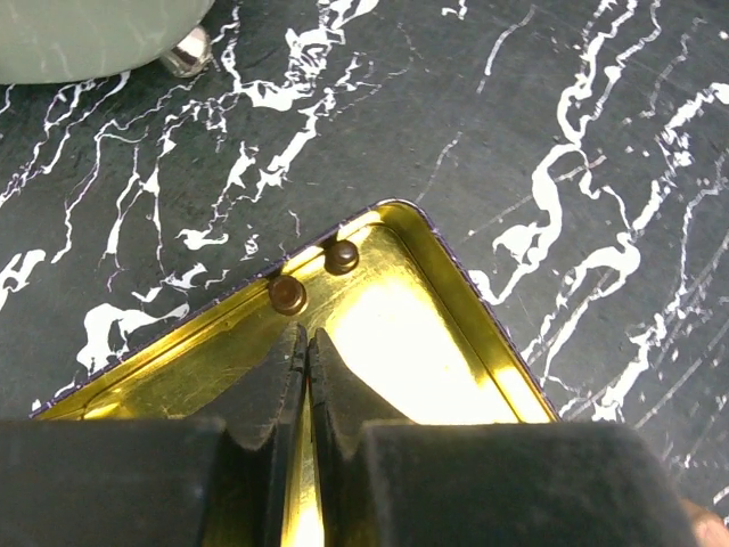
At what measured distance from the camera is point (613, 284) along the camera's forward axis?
244 millimetres

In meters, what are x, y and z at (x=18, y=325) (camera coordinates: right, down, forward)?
(-0.161, 0.024, 0.212)

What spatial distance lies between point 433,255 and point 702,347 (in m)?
0.142

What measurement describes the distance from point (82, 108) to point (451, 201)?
0.602 ft

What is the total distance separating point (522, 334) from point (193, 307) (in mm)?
153

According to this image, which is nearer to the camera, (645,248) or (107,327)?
(107,327)

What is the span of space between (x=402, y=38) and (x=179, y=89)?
0.112 m

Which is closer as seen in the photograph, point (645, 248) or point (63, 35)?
point (63, 35)

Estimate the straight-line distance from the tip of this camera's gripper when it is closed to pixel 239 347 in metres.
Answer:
0.078

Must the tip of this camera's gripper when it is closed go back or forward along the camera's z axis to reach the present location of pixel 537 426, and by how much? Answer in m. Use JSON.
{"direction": "back", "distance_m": 0.114}

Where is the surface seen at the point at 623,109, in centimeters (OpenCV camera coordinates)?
(12.5, -8.0, 25.3)

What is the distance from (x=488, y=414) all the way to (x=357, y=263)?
0.291 ft

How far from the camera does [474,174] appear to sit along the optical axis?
24.2 centimetres

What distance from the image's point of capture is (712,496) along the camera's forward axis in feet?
0.781

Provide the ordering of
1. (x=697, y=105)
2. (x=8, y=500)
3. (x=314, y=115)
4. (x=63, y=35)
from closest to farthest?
(x=8, y=500) < (x=63, y=35) < (x=314, y=115) < (x=697, y=105)

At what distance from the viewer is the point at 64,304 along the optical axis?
21.5 cm

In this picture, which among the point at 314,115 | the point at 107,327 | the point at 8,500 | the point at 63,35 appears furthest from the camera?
the point at 314,115

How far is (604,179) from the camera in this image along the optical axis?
24.8cm

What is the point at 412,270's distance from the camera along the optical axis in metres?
0.227

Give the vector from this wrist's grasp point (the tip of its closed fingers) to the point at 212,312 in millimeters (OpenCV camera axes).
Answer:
(-46, -3, 55)

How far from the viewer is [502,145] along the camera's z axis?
0.245m

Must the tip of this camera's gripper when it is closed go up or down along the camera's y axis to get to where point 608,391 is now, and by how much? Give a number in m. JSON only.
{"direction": "down", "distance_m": 0.035}

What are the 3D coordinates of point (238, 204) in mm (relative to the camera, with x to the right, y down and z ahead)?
(-60, -33, 228)

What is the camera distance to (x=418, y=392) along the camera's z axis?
22.4cm

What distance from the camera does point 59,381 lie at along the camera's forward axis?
0.695ft

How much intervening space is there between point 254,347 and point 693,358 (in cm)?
20.4
